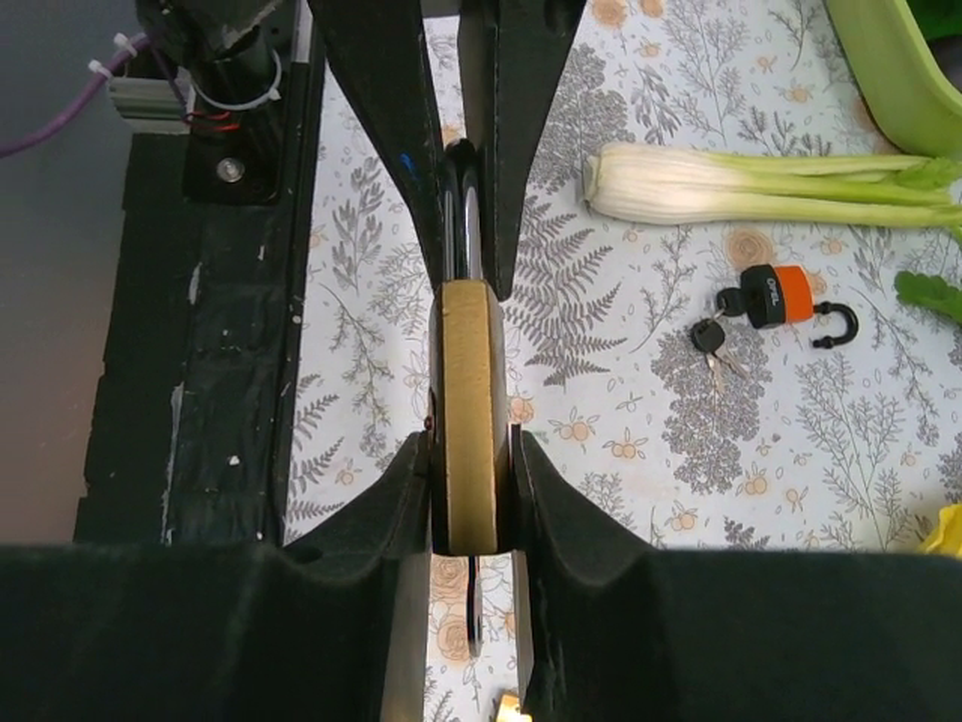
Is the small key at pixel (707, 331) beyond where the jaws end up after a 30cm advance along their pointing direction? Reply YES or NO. NO.
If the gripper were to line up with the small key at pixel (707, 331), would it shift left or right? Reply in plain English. Right.
